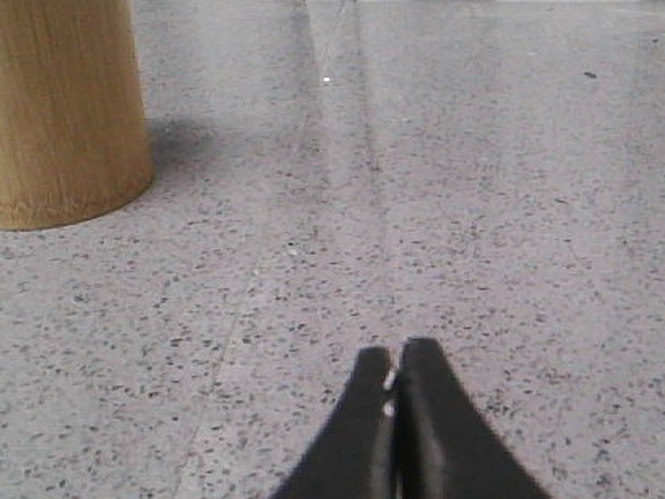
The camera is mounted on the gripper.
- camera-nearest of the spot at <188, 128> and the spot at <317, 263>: The spot at <317, 263>
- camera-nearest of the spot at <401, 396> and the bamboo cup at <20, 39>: The spot at <401, 396>
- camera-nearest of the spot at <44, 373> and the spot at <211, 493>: The spot at <211, 493>
